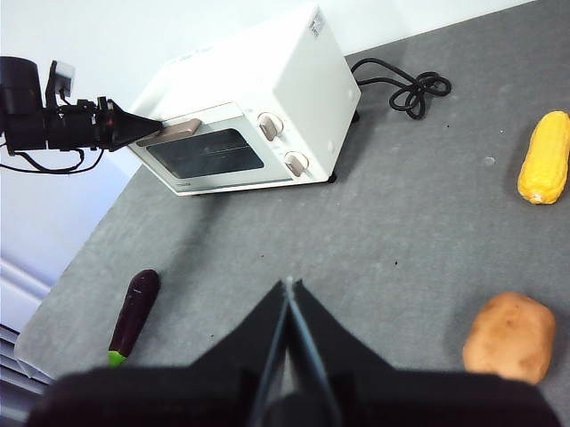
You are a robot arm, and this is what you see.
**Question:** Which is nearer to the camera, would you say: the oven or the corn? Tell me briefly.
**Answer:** That's the corn.

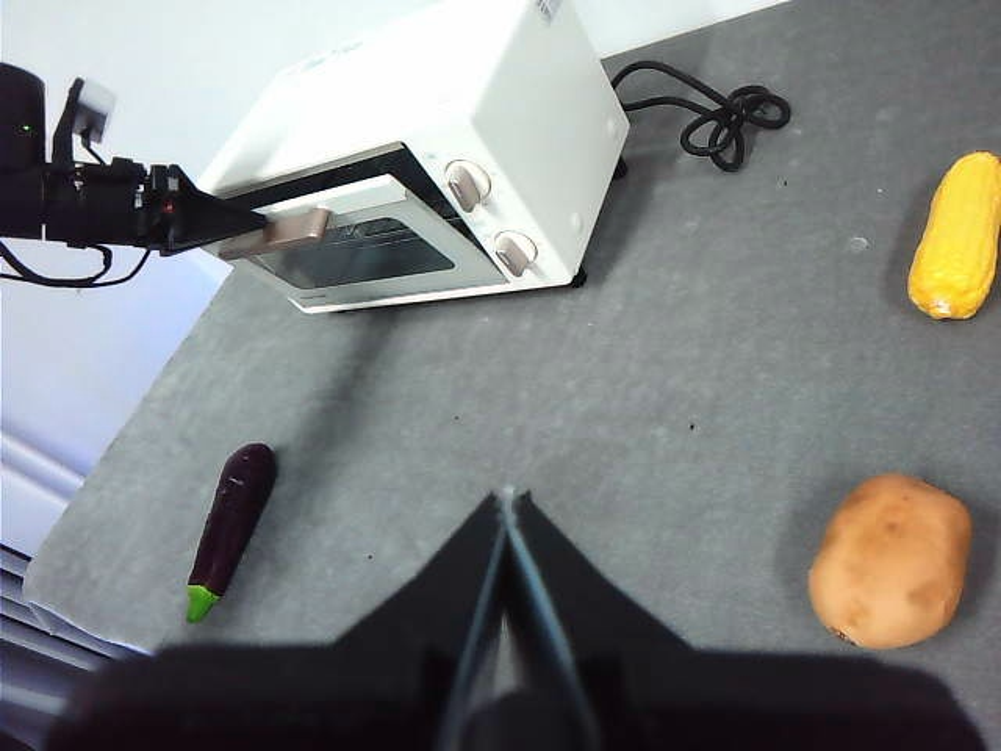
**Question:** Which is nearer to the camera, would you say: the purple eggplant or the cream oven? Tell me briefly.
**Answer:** That's the cream oven.

